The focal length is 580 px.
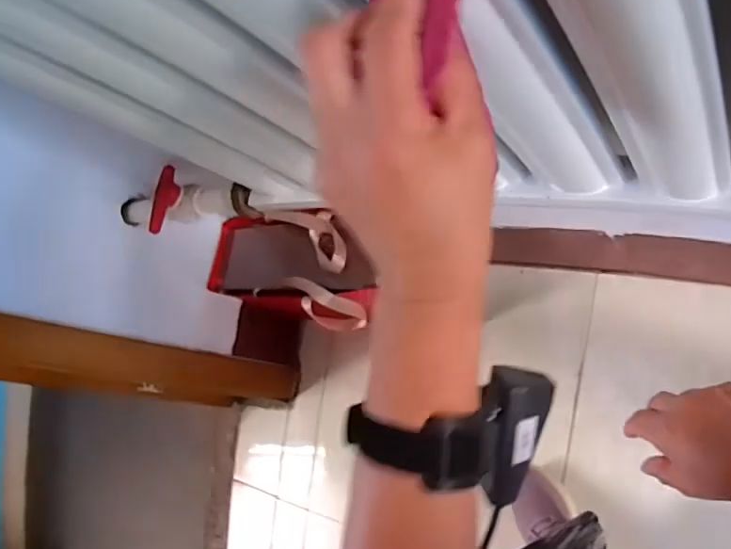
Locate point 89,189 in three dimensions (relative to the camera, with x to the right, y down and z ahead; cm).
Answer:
(-44.9, -14.9, 85.1)

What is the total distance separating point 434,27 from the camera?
20.6 centimetres

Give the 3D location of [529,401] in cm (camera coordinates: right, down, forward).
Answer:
(8.1, 6.3, 27.3)

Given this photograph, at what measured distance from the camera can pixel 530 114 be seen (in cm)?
41.1

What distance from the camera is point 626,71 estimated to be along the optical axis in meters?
0.27

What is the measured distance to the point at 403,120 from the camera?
0.662ft

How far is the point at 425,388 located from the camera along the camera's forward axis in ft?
0.80

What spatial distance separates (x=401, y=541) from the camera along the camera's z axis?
0.795ft

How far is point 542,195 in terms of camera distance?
0.45 m

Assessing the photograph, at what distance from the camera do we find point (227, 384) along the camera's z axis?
1128mm

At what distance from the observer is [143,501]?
4.748 ft

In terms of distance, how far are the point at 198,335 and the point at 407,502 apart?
2.719 feet

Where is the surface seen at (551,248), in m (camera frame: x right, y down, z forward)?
(0.295, -0.045, 0.897)
